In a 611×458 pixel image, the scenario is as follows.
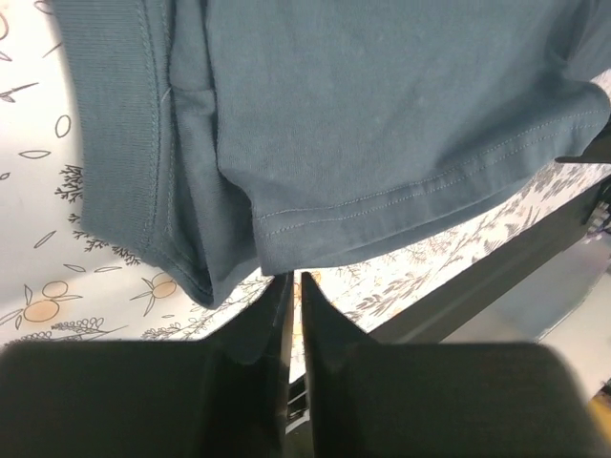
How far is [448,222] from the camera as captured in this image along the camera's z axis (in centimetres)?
19.5

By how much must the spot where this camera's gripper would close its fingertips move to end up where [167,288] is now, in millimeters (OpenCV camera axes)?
(-59, 8, 24)

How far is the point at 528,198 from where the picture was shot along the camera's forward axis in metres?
0.37

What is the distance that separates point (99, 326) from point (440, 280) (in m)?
0.29

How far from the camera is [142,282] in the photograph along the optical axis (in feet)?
0.54

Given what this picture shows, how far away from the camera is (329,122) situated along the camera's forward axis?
0.15 meters

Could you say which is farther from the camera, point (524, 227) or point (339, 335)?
point (524, 227)

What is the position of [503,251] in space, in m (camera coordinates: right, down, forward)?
(0.227, 0.021, 0.410)

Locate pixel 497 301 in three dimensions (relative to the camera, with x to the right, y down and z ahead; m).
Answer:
(0.273, 0.095, 0.507)

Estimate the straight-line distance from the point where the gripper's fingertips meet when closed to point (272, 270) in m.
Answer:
0.01

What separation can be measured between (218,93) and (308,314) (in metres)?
0.08

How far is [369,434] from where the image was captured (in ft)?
0.09

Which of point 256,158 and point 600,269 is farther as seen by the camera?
point 600,269

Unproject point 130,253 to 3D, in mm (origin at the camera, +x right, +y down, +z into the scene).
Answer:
(-69, 9, 154)

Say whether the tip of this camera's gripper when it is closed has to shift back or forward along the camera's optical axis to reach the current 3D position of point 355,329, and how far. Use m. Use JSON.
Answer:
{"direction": "back", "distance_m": 0.063}

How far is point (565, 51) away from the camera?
207mm

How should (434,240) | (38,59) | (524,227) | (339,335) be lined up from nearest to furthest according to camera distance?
(339,335)
(38,59)
(434,240)
(524,227)

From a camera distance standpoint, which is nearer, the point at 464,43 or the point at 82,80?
the point at 82,80

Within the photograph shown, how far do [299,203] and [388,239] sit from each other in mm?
55

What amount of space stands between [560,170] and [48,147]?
438mm

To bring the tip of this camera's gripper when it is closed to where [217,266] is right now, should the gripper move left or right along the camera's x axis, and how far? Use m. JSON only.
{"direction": "left", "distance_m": 0.031}

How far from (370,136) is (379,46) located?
0.117 feet

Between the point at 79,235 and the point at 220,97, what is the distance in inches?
2.86

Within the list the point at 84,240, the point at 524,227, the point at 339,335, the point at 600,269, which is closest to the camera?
the point at 339,335

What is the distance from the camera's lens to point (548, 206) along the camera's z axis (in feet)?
1.36

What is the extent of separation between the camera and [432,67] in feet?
0.54

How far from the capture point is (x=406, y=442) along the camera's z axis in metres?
0.03
